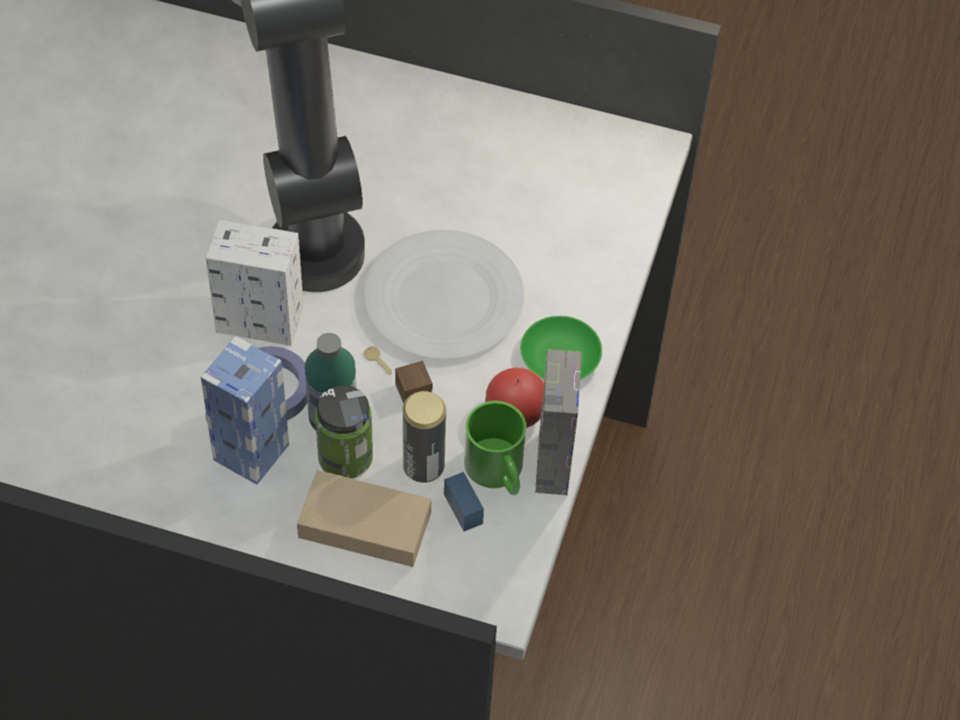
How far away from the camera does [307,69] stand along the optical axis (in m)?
2.382

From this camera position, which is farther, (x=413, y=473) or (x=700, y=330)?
(x=700, y=330)

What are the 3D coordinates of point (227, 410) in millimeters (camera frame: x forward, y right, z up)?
(2356, -300, -60)

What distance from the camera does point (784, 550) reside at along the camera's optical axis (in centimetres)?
331.7

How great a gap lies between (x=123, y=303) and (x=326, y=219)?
29.9cm

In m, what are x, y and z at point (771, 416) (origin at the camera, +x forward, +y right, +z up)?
(3.468, 0.509, -0.099)

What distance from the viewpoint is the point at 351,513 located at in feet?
7.894

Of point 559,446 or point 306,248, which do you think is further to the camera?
point 306,248

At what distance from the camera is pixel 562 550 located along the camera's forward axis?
3304 millimetres

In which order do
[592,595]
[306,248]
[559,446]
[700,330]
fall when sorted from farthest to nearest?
[700,330]
[592,595]
[306,248]
[559,446]

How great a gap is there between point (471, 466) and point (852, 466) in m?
1.160

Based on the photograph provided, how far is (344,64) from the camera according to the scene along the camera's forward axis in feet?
9.418

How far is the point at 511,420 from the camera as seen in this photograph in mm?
2464

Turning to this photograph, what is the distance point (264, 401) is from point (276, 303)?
0.647 ft

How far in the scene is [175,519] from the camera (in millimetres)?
2435

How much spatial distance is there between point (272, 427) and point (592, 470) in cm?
107.6

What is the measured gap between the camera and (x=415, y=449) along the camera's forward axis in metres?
2.410
